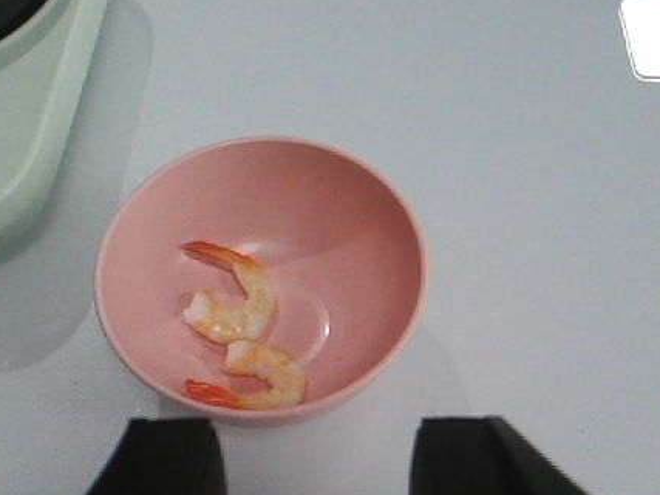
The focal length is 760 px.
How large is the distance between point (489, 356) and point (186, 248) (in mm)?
149

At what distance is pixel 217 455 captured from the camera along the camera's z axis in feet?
0.349

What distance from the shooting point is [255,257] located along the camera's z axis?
365 mm

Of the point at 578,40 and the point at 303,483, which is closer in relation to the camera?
the point at 303,483

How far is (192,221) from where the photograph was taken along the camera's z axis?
13.87 inches

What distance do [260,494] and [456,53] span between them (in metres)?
0.286

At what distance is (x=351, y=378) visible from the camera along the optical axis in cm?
31.2

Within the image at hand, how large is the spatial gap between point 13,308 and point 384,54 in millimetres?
257

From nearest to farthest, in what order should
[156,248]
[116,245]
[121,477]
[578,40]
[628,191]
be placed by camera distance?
[121,477]
[116,245]
[156,248]
[628,191]
[578,40]

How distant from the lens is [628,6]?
1.605ft

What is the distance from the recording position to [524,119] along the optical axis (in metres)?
0.436

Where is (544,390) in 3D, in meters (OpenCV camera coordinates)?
(0.096, 0.064, 0.343)

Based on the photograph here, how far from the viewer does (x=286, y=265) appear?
1.198ft

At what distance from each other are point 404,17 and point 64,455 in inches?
12.81

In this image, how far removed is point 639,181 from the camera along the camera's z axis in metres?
0.411

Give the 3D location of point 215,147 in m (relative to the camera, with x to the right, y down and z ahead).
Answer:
(-0.051, -0.045, 0.341)

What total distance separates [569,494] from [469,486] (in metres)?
0.012

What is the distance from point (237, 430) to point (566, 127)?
24.8cm

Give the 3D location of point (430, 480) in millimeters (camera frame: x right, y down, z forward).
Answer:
(12, 29, 94)

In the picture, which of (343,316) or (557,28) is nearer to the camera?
(343,316)

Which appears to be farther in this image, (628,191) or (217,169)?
(628,191)

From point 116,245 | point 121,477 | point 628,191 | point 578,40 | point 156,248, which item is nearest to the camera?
point 121,477

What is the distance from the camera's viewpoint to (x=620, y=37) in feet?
1.555
